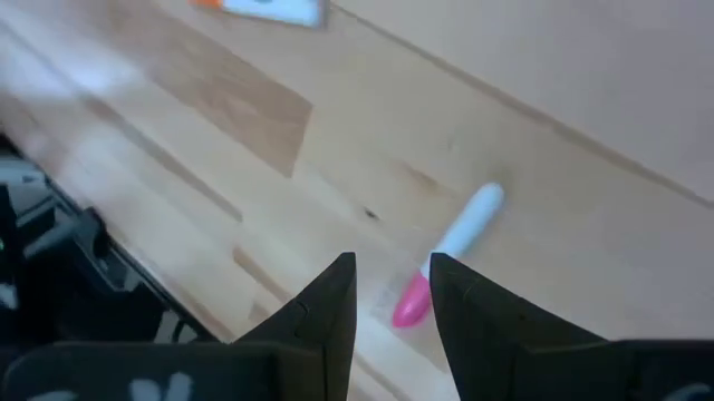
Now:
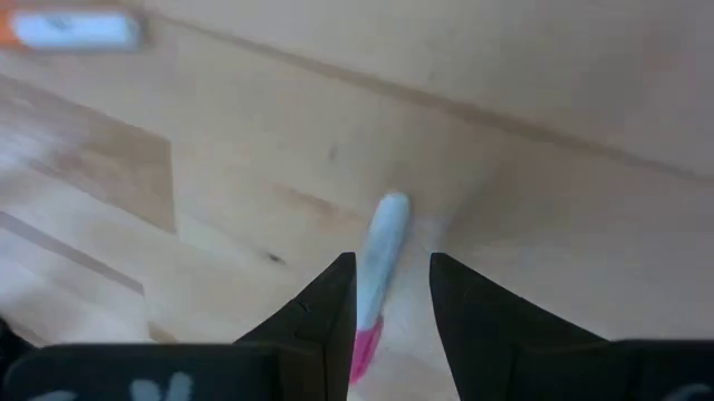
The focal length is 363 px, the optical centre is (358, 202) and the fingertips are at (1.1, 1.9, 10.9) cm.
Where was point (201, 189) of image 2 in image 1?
[326, 148]
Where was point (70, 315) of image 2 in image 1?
[163, 224]
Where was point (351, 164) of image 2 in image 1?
[463, 154]
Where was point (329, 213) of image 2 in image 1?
[432, 188]
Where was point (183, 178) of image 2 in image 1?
[314, 136]
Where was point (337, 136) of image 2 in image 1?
[457, 131]
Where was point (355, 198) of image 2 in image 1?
[458, 181]
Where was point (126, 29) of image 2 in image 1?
[314, 14]
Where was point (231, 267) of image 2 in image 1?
[329, 215]
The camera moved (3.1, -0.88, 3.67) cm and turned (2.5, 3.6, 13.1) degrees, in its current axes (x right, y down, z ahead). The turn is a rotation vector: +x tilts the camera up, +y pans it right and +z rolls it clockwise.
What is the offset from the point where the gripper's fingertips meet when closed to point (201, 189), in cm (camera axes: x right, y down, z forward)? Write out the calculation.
In image 1: (326, 148)
Lens distortion: small
With the camera's turn undone = (326, 148) rotated by (-2.5, -3.6, -13.1) degrees = (294, 175)
Disparity in x = 294 - 201 = 93 px
Pixels from centre = 294 - 358 = -64 px
Depth = (focal length · move right - pixels from centre · move ahead) / disparity = (363 · 3.1 - (-64) · 3.67) / 93 = (1125.3 - (-234.88)) / 93 = 1360.18 / 93 = 14.6 cm
Right of the camera = (x - centre x) · depth / focal length = (201 - 358) · 14.6 / 363 = -6.3 cm
Down from the camera = (y - centre y) · depth / focal length = (189 - 202) · 14.6 / 363 = -0.5 cm
Offset = (right, down, depth) - fingertips = (-6.3, -0.5, 14.6) - (1.1, 1.9, 10.9) = (-7.4, -2.4, 3.7) cm
Between the fingers? no
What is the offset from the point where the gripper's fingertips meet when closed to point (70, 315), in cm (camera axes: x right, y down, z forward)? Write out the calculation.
In image 1: (163, 224)
Lens distortion: small
With the camera's turn undone = (163, 224) rotated by (-2.5, -3.6, -13.1) degrees = (144, 289)
Disparity in x = 144 - 70 = 74 px
Pixels from centre = 144 - 358 = -214 px
Depth = (focal length · move right - pixels from centre · move ahead) / disparity = (363 · 3.1 - (-214) · 3.67) / 74 = (1125.3 - (-785.38)) / 74 = 1910.68 / 74 = 25.8 cm
Right of the camera ≈ -20.7 cm
Down from the camera ≈ 8.2 cm
Offset = (right, down, depth) - fingertips = (-20.7, 8.2, 25.8) - (1.1, 1.9, 10.9) = (-21.8, 6.3, 14.9) cm
Between the fingers? no
